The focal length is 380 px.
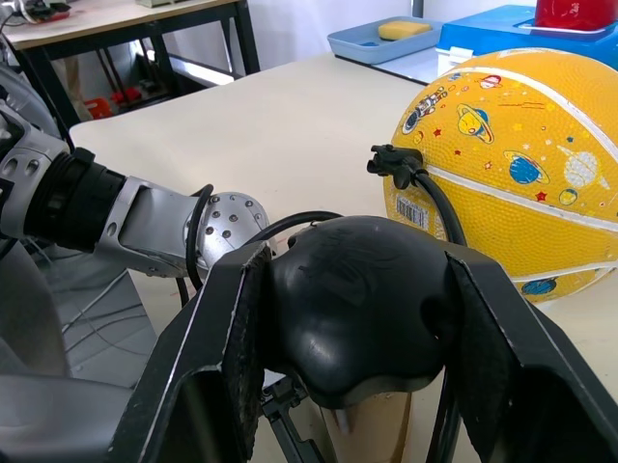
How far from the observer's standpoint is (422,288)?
73mm

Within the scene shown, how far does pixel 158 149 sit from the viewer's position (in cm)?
55.2

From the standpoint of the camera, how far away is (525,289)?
226mm

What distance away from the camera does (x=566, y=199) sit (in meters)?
0.192

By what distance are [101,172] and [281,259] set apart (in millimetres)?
209

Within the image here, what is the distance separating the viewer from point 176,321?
0.066 meters

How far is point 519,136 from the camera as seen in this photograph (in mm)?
196

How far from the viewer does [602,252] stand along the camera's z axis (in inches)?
8.13

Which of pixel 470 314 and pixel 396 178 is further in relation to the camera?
pixel 396 178

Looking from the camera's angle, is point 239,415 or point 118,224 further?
point 118,224

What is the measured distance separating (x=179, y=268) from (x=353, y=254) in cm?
20.9

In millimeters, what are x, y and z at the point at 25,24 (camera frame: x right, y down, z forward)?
(-957, -678, 1257)

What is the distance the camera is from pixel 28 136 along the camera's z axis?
22.6cm

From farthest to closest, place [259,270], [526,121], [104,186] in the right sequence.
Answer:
1. [104,186]
2. [526,121]
3. [259,270]

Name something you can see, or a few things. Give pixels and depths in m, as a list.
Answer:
- black handle [358,309]: 0.071 m

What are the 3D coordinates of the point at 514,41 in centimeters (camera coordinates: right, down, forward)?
(26.7, -24.3, 49.3)

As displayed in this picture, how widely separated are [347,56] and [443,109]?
0.614 metres

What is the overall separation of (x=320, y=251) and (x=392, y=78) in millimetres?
667
